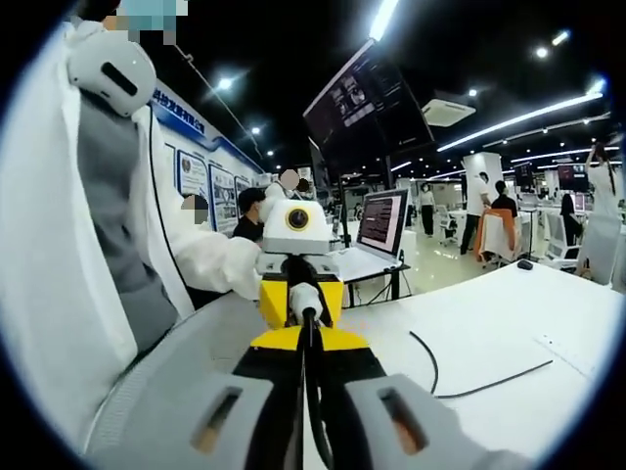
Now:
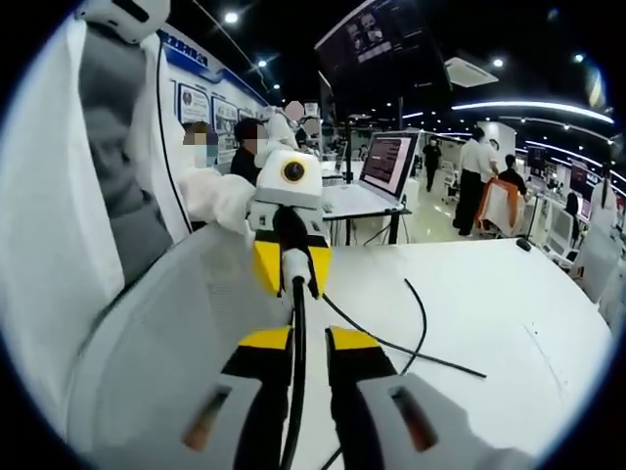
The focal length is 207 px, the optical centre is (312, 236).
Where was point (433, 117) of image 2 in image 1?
[421, 164]
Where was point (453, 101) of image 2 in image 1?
[437, 143]
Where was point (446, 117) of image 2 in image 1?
[433, 161]
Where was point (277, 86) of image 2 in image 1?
[270, 153]
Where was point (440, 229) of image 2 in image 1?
[443, 272]
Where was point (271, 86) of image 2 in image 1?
[265, 153]
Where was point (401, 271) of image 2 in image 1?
[406, 324]
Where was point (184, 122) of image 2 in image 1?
[183, 191]
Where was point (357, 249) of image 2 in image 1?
[361, 310]
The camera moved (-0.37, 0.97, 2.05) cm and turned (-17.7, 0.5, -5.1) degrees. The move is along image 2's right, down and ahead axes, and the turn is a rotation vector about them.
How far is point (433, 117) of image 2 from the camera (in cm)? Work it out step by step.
Same point in image 1: (421, 164)
Lens distortion: too large to triangulate
Estimated depth ≈ 423.8 cm
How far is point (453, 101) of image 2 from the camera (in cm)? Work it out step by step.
Same point in image 1: (437, 143)
Lens distortion: too large to triangulate
Estimated depth ≈ 330.3 cm
